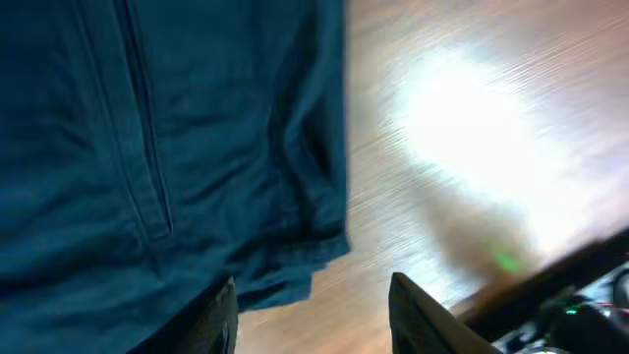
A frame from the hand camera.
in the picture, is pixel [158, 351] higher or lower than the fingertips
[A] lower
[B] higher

[A]

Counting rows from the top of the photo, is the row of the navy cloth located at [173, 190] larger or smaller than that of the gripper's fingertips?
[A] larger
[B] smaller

[B]

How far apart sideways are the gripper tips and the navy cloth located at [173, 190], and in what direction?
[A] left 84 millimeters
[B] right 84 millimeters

[A]

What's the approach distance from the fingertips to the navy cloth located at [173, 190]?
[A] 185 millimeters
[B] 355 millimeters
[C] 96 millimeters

[C]

